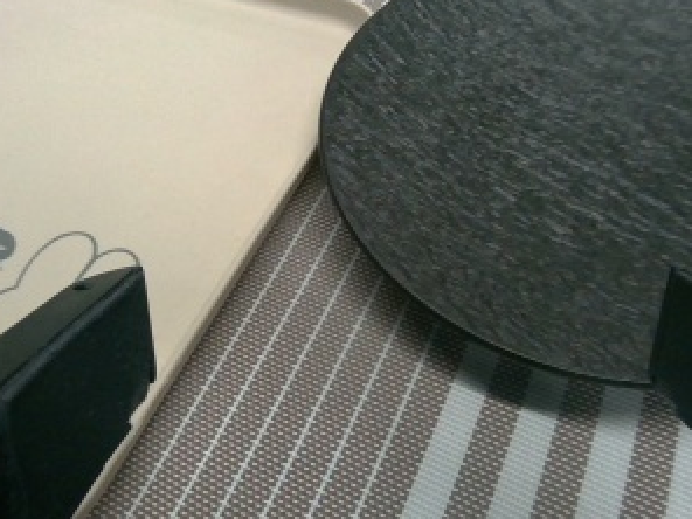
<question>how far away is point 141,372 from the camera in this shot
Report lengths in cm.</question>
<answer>approx. 8.7 centimetres</answer>
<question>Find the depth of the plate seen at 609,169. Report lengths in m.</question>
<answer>approx. 0.190 metres</answer>
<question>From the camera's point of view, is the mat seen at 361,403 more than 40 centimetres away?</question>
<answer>no</answer>
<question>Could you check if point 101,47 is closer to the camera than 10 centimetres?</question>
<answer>no</answer>
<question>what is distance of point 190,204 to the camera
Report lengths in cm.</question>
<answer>approx. 21.3 centimetres</answer>
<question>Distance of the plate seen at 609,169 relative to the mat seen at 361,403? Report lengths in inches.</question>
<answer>approx. 5.0 inches</answer>
